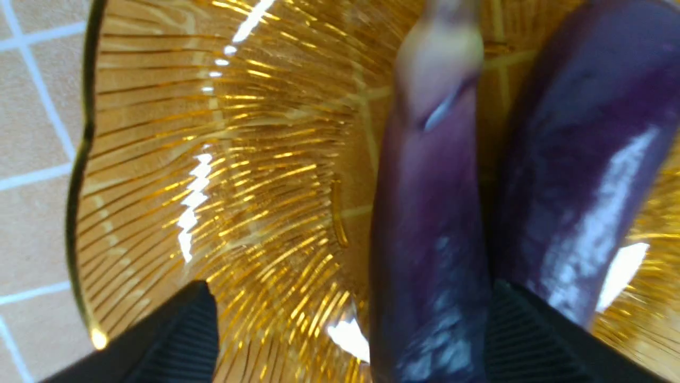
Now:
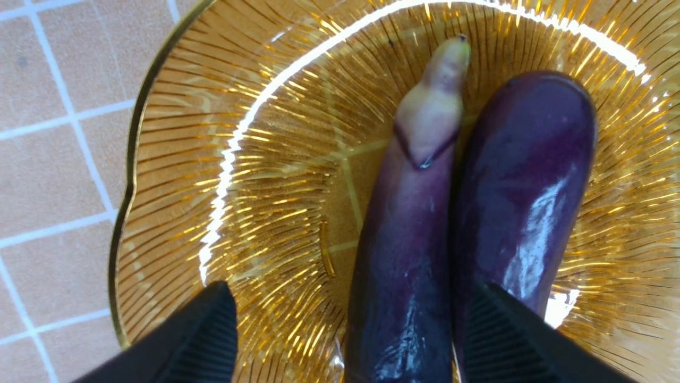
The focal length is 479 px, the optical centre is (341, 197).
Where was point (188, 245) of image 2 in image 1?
[170, 205]
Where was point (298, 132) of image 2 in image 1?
[308, 66]
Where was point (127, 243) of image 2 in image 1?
[92, 199]
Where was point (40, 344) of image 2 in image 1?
[1, 318]
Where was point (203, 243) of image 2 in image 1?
[185, 206]
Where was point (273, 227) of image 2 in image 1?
[275, 186]
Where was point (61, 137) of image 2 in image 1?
[7, 66]
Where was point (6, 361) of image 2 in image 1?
out of view
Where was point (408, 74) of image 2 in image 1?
out of view
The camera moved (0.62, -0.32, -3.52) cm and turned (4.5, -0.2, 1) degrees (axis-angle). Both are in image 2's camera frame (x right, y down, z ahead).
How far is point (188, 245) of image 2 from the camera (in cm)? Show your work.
Match in image 1: (170, 205)
Lens distortion: small
Corrected for the turn = (170, 205) rotated by (-4.5, 0.2, -1) degrees = (172, 246)
Disparity in x = 172 − 188 = -16 px
Pixels from centre = 172 − 341 = -169 px
Depth = (focal length × move right − pixels from centre × move ahead) / disparity = (479 × 0.62 − (-169) × (-3.52)) / (-16) = (296.98 − 594.88) / (-16) = -297.9 / (-16) = 18.6 cm
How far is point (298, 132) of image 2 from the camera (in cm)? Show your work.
Match in image 1: (308, 66)
Lens distortion: small
Corrected for the turn = (308, 66) rotated by (-4.5, 0.2, -1) degrees = (308, 106)
Disparity in y = 106 − 132 = -26 px
Pixels from centre = 106 − 197 = -91 px
Depth = (focal length × move down − pixels from centre × move ahead) / disparity = (479 × (-0.32) − (-91) × (-3.52)) / (-26) = (-153.28 − 320.32) / (-26) = -473.6 / (-26) = 18.2 cm
